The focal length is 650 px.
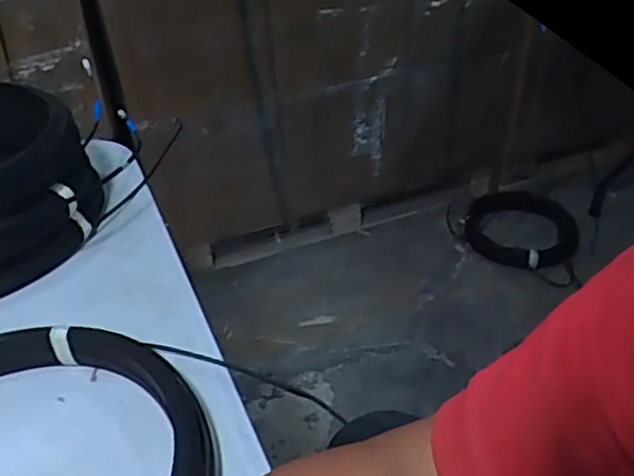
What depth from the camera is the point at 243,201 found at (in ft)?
5.391

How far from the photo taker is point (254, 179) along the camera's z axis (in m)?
1.612

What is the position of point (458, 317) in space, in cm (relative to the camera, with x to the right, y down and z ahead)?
(34.2, 19.1, 156.9)

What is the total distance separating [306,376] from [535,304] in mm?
587

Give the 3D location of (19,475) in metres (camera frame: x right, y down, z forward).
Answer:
(-0.213, 0.171, 0.468)

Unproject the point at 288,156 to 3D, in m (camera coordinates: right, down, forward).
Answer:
(-0.073, -0.205, 1.640)

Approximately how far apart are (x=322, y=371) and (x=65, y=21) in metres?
0.877

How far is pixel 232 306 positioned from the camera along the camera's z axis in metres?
1.582

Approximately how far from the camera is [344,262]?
68.77 inches

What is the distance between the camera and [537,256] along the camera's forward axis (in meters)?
1.656

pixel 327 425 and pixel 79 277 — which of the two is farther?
pixel 327 425

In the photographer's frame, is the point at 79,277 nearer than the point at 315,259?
Yes

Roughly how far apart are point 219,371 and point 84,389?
110 millimetres

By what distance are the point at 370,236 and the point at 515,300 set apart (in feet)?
1.447

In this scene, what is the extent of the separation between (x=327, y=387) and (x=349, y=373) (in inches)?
2.49

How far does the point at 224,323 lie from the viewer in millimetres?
1535

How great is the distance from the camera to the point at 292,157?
162.3 cm

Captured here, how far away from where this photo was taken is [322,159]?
1.668 meters

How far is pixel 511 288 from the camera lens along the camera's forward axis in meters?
1.624

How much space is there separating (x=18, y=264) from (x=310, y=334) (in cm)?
97.4

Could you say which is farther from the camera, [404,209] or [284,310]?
[404,209]

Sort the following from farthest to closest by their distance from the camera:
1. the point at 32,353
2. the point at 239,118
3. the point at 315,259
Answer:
the point at 315,259 > the point at 239,118 > the point at 32,353

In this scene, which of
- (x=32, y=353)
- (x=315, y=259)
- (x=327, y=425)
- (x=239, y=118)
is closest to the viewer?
(x=32, y=353)
